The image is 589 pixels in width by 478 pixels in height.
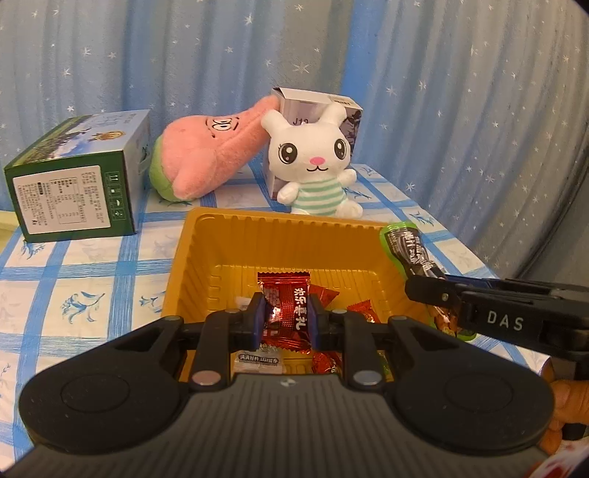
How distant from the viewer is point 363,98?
2.062 ft

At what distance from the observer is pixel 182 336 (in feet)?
0.29

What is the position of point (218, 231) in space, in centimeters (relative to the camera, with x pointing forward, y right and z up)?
(30.6, -7.9, 0.2)

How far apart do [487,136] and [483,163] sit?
0.317ft

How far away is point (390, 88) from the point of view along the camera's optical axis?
605 mm

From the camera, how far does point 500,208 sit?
902 mm

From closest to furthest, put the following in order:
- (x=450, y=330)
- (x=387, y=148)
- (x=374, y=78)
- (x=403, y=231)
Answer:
(x=450, y=330) → (x=403, y=231) → (x=374, y=78) → (x=387, y=148)

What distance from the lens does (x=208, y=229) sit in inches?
11.87

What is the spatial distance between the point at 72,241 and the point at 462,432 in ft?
1.46

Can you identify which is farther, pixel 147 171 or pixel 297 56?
pixel 297 56

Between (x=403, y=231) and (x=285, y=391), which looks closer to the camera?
(x=285, y=391)

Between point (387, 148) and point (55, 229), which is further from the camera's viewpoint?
point (387, 148)

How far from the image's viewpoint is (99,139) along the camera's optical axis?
0.30m

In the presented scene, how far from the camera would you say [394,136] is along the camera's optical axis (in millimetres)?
676

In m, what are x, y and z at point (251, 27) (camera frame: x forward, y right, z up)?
(0.508, -0.085, 0.483)

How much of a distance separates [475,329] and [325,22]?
59.7 cm

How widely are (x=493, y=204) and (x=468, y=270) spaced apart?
0.69 meters

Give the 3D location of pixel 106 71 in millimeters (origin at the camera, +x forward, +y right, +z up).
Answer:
(469, -436, 389)

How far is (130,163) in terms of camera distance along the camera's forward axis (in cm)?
31.9

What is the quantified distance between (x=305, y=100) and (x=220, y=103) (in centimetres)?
31.4

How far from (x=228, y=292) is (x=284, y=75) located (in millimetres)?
464

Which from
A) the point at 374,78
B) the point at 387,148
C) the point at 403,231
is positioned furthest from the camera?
the point at 387,148

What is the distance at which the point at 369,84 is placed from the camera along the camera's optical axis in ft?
1.98
